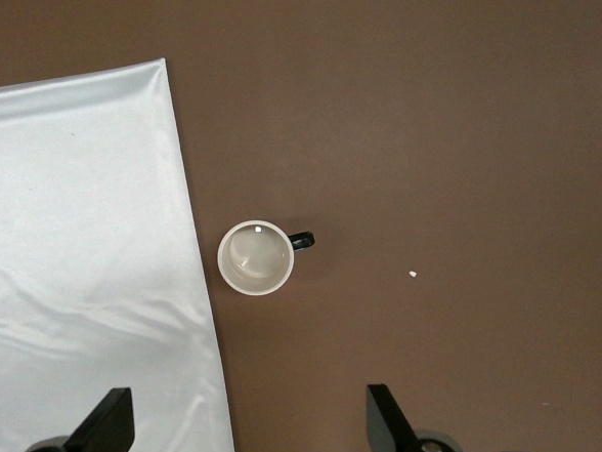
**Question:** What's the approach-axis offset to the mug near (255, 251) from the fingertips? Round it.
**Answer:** 0.42 metres forward.

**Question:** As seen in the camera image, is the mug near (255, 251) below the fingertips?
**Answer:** No.

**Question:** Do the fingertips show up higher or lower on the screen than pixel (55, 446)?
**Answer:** Higher.

